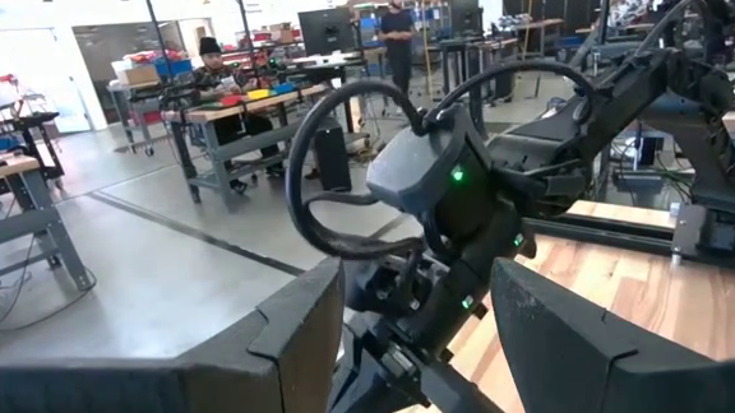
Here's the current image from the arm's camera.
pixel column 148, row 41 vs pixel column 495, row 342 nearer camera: Pixel column 495, row 342.
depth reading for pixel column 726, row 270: 60.1 centimetres.
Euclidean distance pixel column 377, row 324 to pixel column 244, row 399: 25.0 centimetres.
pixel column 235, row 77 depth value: 351.5 centimetres.
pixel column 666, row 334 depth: 50.8 centimetres.
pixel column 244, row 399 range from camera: 4.7 centimetres.
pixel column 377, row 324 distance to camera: 28.9 centimetres.
